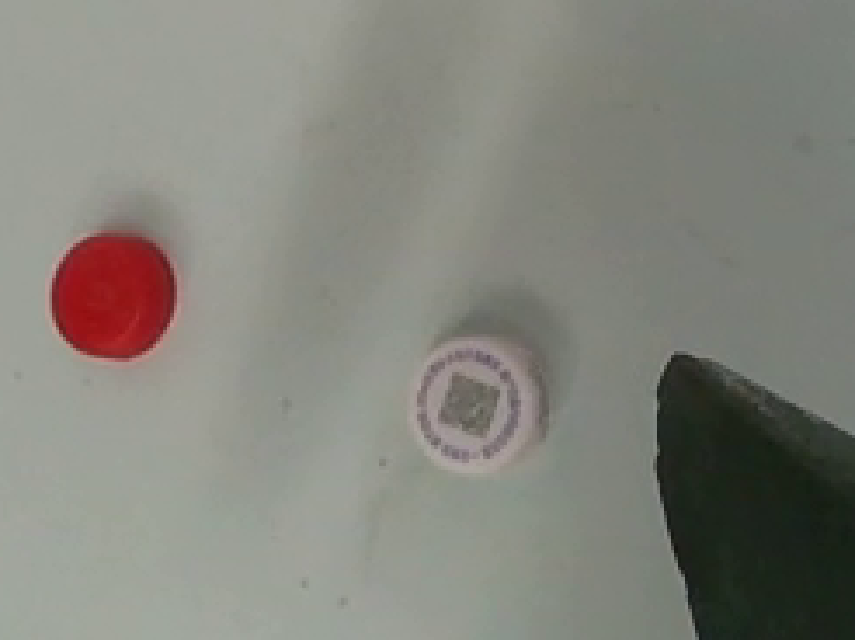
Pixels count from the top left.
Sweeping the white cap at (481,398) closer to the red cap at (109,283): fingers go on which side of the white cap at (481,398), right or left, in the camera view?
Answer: Right.
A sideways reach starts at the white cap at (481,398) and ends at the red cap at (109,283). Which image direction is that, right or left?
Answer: Left.
